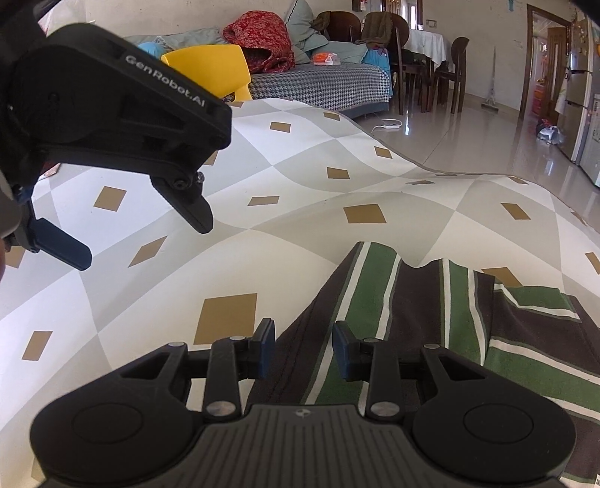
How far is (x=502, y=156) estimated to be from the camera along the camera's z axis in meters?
1.360

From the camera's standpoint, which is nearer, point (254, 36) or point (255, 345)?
point (255, 345)

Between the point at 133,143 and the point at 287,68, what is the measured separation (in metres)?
1.198

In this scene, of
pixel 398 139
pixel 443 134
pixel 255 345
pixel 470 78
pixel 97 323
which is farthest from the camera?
pixel 470 78

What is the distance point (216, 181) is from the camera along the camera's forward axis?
45.1cm

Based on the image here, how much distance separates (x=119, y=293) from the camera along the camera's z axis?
240 millimetres

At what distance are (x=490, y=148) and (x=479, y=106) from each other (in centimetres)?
232.6

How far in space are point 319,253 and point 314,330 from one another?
0.286 ft

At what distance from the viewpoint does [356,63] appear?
4.936ft

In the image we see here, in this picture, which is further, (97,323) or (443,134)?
(443,134)

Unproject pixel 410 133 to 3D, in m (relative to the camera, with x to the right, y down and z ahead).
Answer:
(0.649, -0.762, 1.468)

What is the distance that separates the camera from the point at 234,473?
38mm

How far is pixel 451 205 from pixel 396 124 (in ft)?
5.007

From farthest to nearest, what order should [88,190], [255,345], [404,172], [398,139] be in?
[398,139] > [404,172] > [88,190] > [255,345]

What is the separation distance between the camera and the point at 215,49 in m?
0.605

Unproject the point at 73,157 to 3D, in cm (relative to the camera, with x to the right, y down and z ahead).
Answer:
(-8.4, -3.8, 7.2)

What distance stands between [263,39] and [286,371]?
1.333 meters

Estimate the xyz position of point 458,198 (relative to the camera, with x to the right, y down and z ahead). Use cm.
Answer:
(22.0, -8.7, 34.3)

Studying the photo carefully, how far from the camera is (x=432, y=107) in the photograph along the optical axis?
7.310 ft

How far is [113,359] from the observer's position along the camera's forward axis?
16.8 cm

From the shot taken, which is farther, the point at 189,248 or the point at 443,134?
the point at 443,134

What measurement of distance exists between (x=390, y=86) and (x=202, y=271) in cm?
201.2

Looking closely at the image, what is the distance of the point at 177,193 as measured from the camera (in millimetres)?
114
